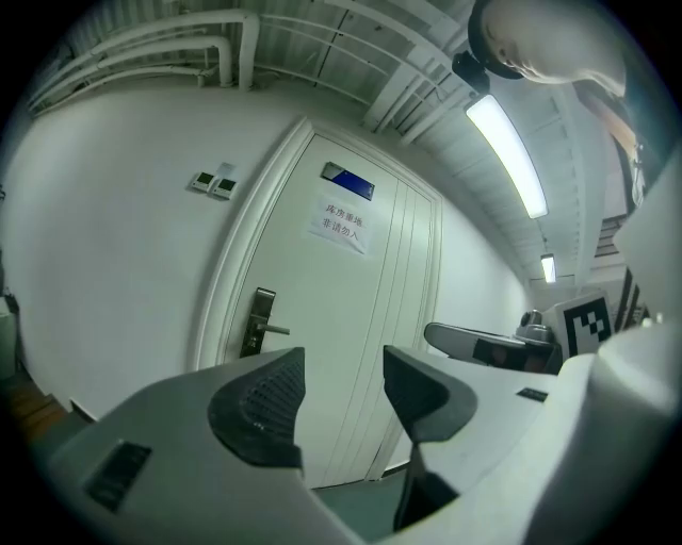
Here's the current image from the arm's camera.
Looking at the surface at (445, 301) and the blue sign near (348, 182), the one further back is the surface at (445, 301).
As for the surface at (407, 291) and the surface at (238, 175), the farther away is the surface at (407, 291).
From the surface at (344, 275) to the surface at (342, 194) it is 403 millimetres.
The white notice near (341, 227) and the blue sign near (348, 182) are 265 millimetres apart.
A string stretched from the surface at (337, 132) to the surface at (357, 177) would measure 316 millimetres.
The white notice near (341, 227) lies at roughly 727 millimetres from the camera.
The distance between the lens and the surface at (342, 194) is 752 millimetres.
